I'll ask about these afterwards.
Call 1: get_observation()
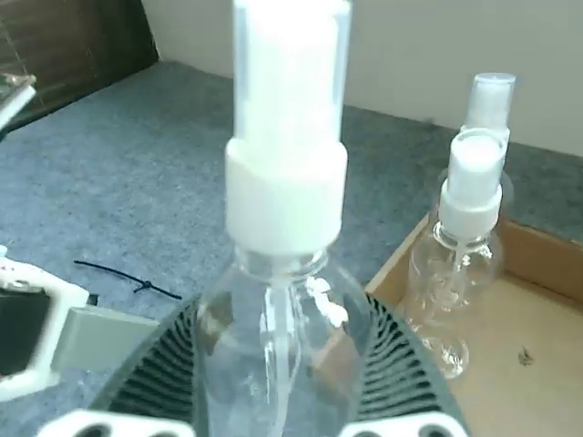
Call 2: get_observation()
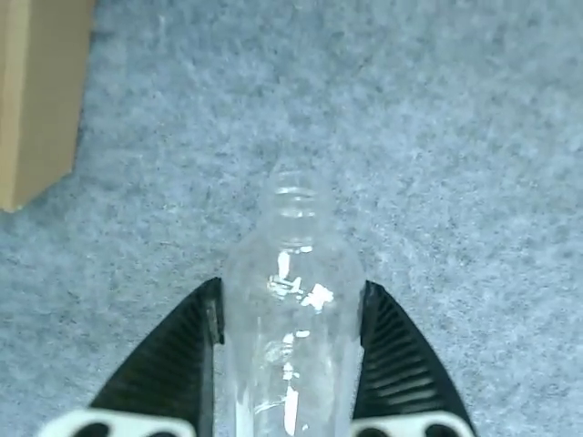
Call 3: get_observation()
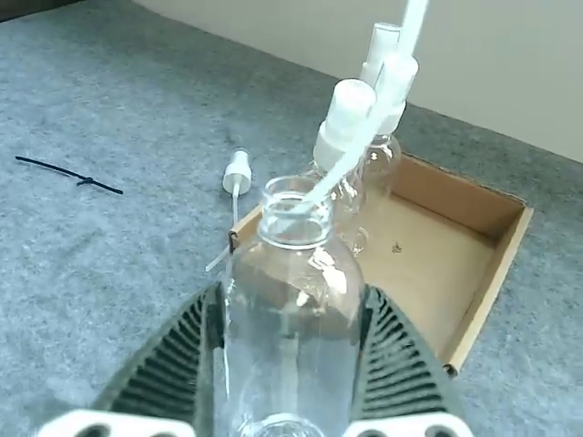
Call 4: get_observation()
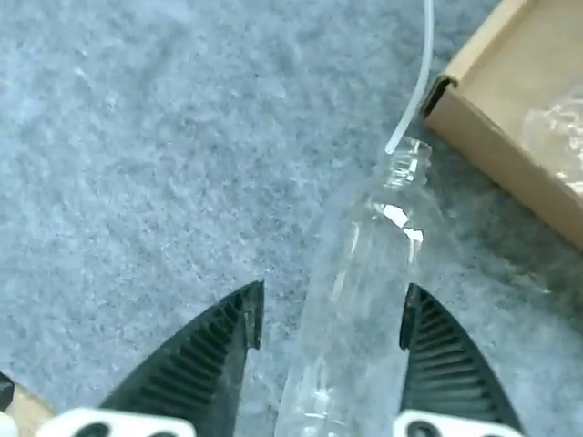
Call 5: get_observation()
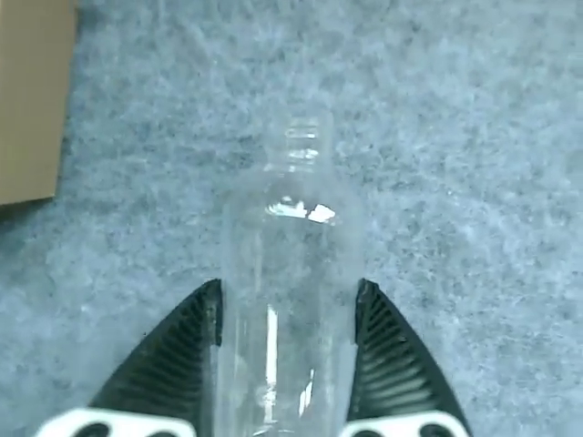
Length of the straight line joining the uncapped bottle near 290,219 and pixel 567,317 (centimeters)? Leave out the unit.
10.6
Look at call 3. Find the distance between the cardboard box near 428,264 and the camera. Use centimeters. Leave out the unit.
30.1
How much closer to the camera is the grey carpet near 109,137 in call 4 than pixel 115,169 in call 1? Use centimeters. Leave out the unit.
26.3
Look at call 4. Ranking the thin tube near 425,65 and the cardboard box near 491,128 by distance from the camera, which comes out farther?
thin tube
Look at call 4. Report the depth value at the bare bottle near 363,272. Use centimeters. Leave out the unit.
16.0
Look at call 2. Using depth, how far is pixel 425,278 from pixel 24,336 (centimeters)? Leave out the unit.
20.1
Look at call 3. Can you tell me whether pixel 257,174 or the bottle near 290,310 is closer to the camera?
bottle near 290,310
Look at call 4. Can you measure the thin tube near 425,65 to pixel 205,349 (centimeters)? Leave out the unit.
13.1
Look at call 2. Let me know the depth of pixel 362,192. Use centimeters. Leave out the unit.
16.9
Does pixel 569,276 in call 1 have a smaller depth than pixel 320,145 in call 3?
No
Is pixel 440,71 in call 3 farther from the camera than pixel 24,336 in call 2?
Yes
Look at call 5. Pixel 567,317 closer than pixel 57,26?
No
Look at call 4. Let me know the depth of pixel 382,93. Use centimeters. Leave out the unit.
16.1
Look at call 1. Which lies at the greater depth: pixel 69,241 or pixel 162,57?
pixel 162,57
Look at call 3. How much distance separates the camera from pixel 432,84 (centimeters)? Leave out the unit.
45.5
